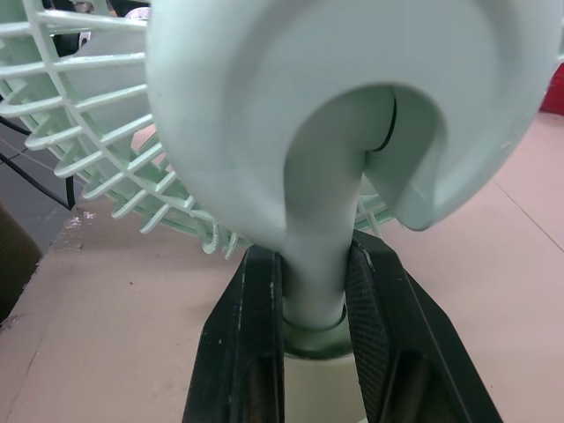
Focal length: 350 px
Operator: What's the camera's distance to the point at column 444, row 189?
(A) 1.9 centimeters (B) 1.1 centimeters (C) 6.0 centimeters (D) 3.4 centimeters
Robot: C
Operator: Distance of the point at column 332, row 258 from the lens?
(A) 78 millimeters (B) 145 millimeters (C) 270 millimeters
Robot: A
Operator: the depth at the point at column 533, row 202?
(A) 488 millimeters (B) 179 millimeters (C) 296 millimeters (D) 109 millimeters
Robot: C
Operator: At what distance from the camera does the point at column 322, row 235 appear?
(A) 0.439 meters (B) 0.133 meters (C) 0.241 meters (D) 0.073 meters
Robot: D
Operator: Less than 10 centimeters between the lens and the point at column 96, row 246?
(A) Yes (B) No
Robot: B
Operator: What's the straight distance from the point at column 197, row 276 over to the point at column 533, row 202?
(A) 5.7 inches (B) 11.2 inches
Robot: B
